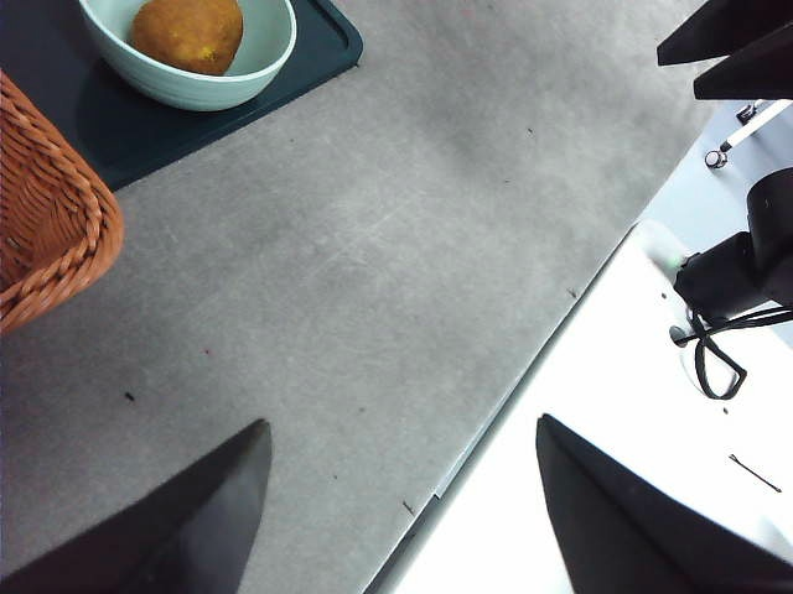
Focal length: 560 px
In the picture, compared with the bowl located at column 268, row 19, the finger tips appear lower.
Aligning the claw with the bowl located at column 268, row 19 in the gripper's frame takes 9.0 centimetres left and 11.2 centimetres up.
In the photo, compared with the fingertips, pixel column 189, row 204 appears higher.
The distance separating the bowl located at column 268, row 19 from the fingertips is 33.1 centimetres.
